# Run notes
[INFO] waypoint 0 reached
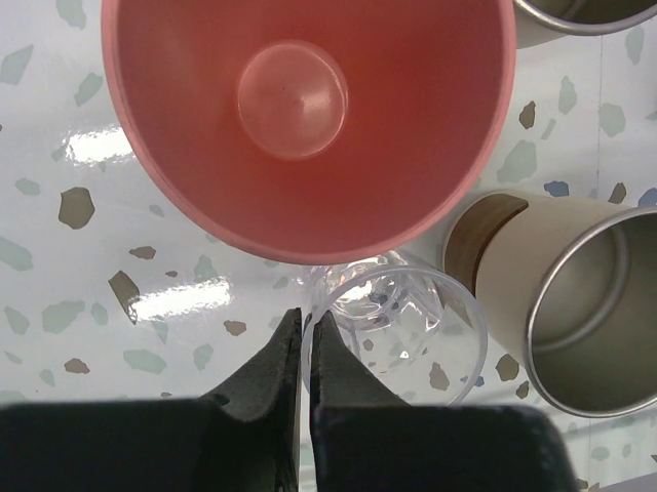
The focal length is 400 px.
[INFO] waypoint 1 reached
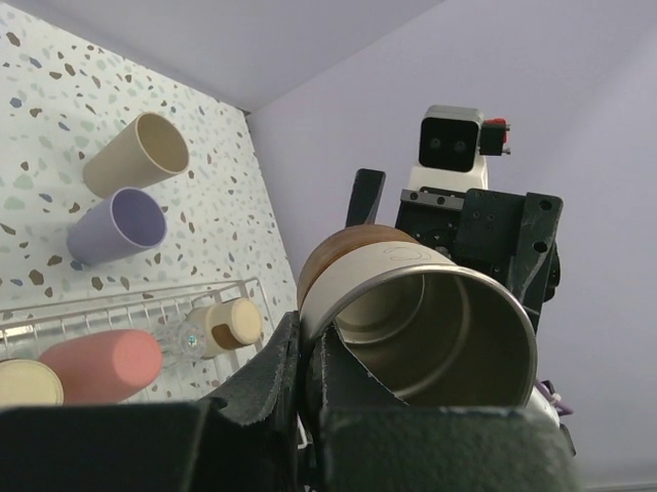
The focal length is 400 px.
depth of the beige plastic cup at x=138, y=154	19.3 inches
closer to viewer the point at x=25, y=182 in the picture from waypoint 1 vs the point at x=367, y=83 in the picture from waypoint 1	the point at x=25, y=182 in the picture from waypoint 1
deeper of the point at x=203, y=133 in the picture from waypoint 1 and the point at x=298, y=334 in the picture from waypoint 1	the point at x=203, y=133 in the picture from waypoint 1
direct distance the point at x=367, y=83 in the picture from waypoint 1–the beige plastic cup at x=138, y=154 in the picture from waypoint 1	24.1 inches
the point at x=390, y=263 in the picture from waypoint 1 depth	4.8 inches
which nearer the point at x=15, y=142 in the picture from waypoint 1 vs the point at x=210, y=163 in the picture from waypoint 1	the point at x=15, y=142 in the picture from waypoint 1
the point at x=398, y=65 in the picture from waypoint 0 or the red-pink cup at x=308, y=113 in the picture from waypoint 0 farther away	the red-pink cup at x=308, y=113 in the picture from waypoint 0
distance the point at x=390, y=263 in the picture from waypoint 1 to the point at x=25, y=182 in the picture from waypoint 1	20.9 inches
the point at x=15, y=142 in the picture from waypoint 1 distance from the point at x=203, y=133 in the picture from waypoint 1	15.0 inches
